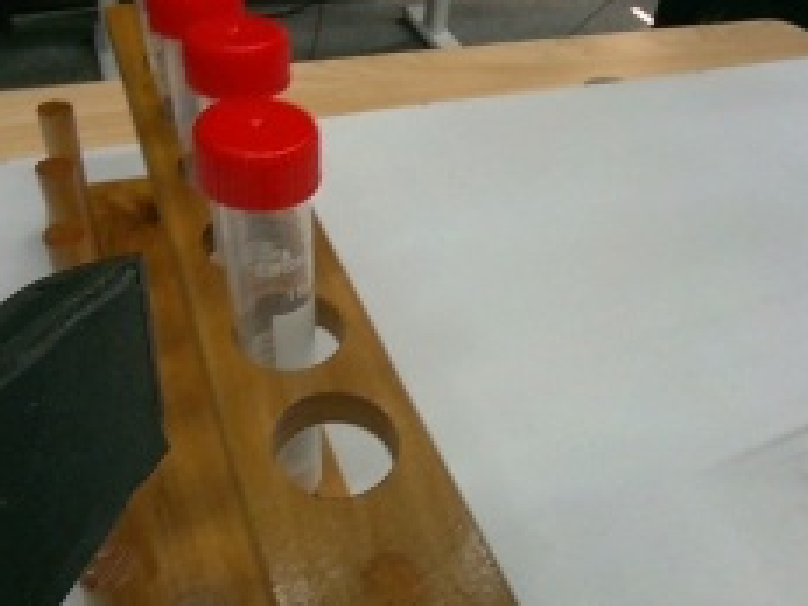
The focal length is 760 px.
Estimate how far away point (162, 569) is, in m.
0.184
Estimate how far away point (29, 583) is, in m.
0.064
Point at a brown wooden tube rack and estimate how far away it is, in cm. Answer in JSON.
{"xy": [215, 586], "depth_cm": 18.3}
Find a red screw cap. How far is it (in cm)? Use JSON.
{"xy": [253, 131], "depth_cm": 12.8}
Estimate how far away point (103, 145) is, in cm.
37.2
